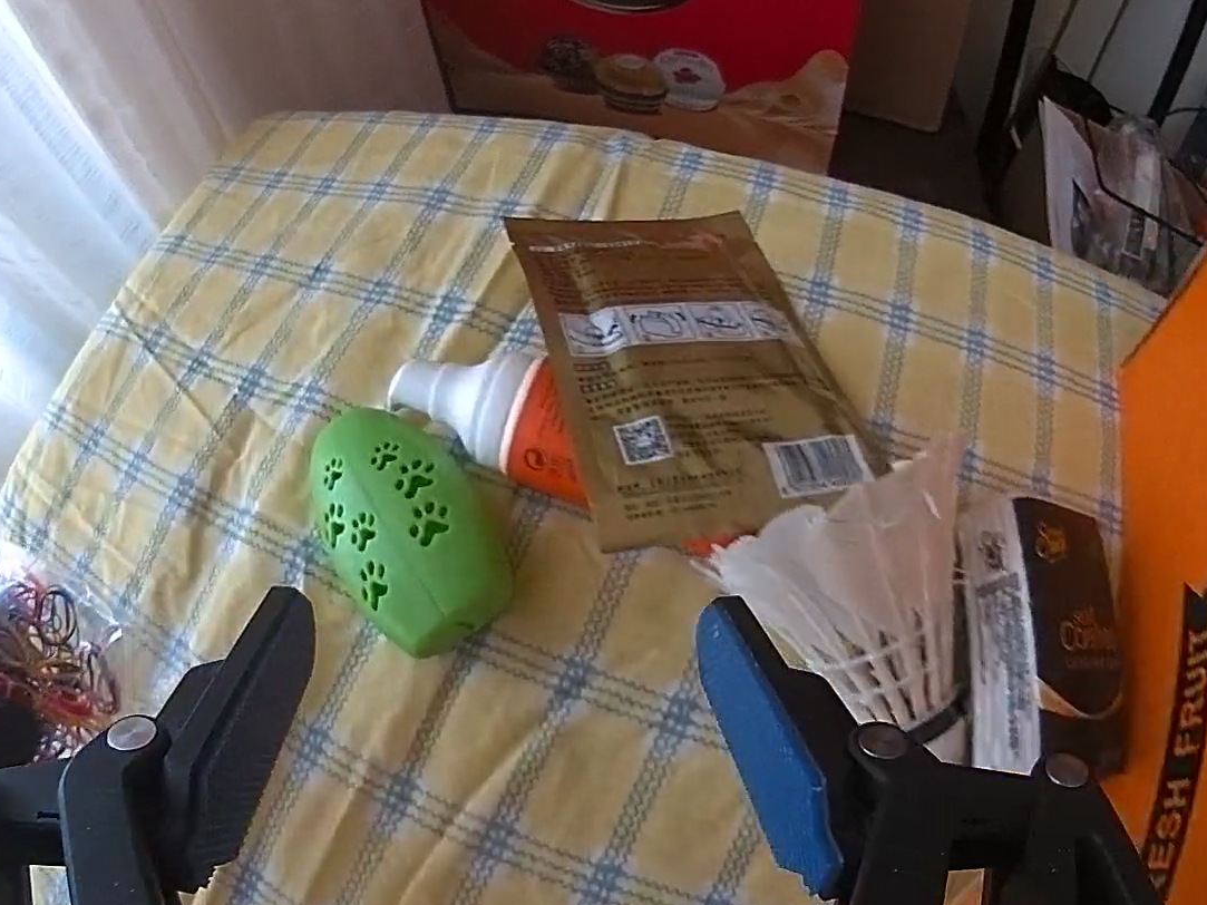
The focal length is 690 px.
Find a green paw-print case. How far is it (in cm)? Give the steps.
Position in the image: (410, 527)
Endpoints: (338, 579), (468, 474)
Size in the image = sqrt((468 - 338)^2 + (579 - 474)^2) = 167 px
True size ≈ 4.4 cm
Distance = focal length * true size / size in the image = 690 * 4.4 / 167 = 18.2 cm
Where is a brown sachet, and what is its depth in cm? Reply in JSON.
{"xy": [689, 371], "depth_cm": 17.2}
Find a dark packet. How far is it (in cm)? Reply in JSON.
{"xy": [1068, 628], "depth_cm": 11.0}
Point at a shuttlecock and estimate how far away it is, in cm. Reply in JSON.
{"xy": [867, 572], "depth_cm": 12.0}
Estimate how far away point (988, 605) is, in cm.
12.4
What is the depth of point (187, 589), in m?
0.196
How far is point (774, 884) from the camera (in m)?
0.130
